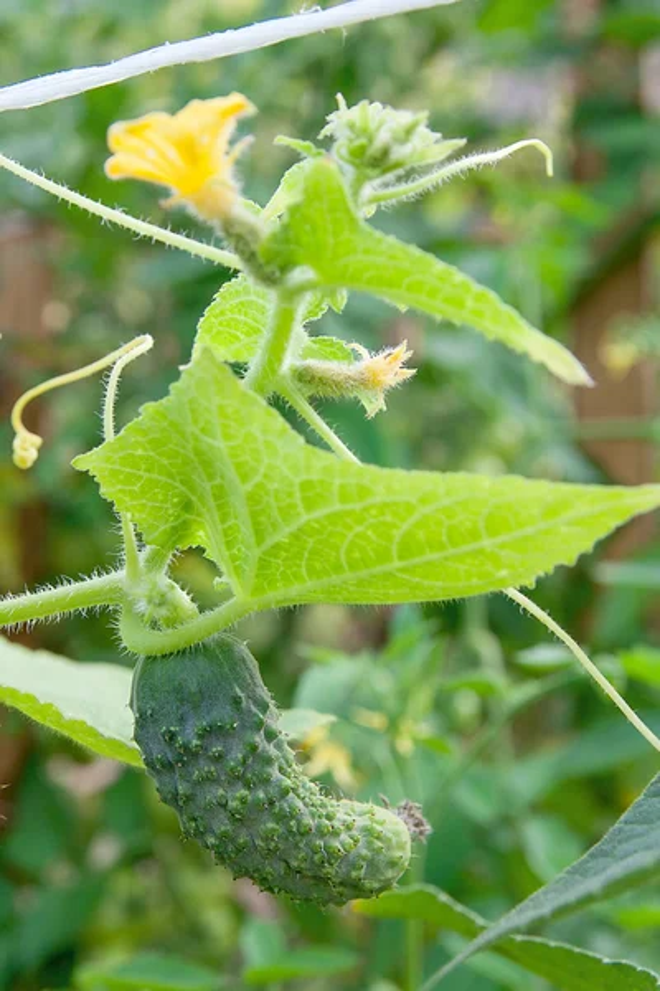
Which is the far one, the large green leaf seen at (398, 271) or the curled tendril seen at (33, 440)? Answer: The curled tendril is farther.
More than 82 cm between the camera and the thin tendril seen at (457, 170)? Answer yes or no. Answer: No
Need depth of the wilted yellow flower seen at (183, 152) from the camera. Report lengths in cm. Answer: Maybe 43.2 cm.
For the log: distance between the large green leaf seen at (398, 271) and the thin tendril seen at (457, 170) in cm? Answer: They're about 6.0 cm apart.
Estimate depth: the cucumber seen at (253, 780). Report lengths in cm. Answer: That's 47.1 cm.
The surface at (287, 281) — depth in cm? Answer: The camera is 44.4 cm from the surface at (287, 281).
Give the 3D distance separating the wilted yellow flower seen at (183, 152) and the cucumber seen at (253, 780). Report lengths in cm. Answer: Somewhere around 15.7 cm.
Along the viewing direction, how far away is the surface at (462, 527) in cm? Answer: Maybe 44.0 cm.
